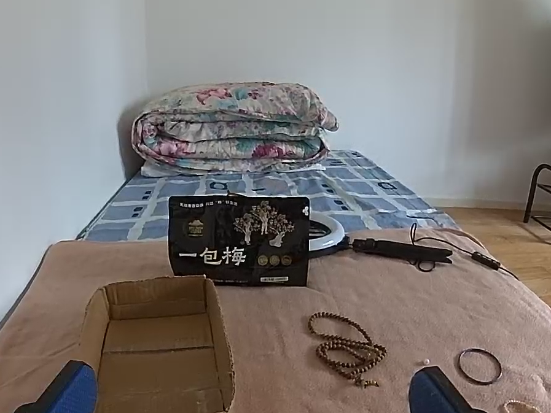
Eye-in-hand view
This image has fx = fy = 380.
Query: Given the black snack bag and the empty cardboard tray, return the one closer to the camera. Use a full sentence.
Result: Between the empty cardboard tray and the black snack bag, the nearer to the camera turns out to be the empty cardboard tray.
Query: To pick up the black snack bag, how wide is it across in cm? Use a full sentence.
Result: The black snack bag has a width of 15.1 centimeters.
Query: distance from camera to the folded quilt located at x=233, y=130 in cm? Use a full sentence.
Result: The distance between the lens and the folded quilt is 131.0 centimeters.
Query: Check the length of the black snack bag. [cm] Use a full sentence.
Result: The overall length of the black snack bag works out to 23.7 centimeters.
